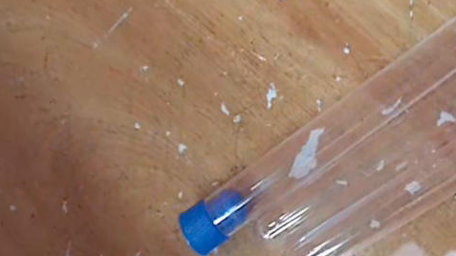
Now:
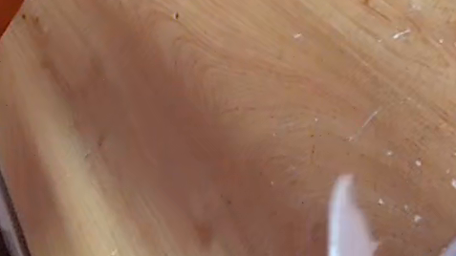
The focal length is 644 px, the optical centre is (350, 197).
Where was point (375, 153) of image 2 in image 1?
[126, 66]
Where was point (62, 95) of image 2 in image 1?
out of view
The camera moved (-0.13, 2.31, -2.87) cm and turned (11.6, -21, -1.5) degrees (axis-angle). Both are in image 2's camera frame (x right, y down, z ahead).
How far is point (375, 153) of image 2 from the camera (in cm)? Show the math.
In image 1: (126, 66)
Lens distortion: small, but non-square pixels can throw off triangulation
Depth by eye ≈ 29.3 cm
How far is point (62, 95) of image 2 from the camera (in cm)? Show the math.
In image 1: out of view, so can't triangulate
Depth by eye ≈ 47.5 cm
